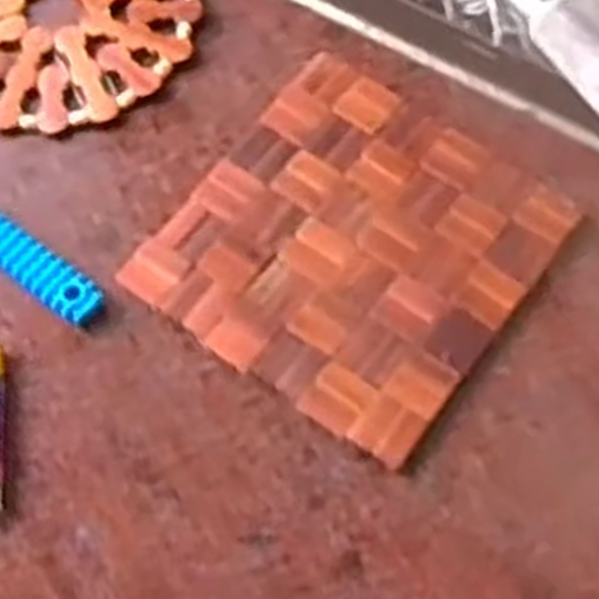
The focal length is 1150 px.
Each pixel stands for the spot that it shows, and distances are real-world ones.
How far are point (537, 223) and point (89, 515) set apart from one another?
10.30 inches

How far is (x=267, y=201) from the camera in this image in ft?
1.95

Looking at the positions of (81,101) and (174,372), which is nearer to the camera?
(174,372)

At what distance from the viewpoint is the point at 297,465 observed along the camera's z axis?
541 millimetres

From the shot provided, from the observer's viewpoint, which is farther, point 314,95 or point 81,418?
point 314,95

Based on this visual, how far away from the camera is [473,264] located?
573 mm

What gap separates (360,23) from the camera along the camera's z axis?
2.126ft

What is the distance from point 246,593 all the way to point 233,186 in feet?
0.68

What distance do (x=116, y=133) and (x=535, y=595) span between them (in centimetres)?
32.1

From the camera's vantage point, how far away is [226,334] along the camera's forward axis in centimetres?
56.5

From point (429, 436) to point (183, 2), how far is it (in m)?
0.29

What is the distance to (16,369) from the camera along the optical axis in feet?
1.87

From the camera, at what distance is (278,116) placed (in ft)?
2.02

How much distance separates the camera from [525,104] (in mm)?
617

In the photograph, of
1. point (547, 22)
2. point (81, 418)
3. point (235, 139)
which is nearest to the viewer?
point (547, 22)

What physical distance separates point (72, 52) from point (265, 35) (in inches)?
4.22

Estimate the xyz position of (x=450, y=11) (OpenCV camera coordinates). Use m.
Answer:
(0.080, -0.153, 0.605)

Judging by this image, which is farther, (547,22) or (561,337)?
(561,337)

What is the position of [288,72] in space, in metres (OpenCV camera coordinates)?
(-0.006, -0.126, 0.635)

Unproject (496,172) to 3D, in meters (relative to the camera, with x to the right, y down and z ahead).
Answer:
(0.103, -0.066, 0.597)

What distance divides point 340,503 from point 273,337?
0.286 ft

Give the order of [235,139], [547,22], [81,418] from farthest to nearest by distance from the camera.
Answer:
1. [235,139]
2. [81,418]
3. [547,22]

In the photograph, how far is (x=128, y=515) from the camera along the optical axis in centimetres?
53.9
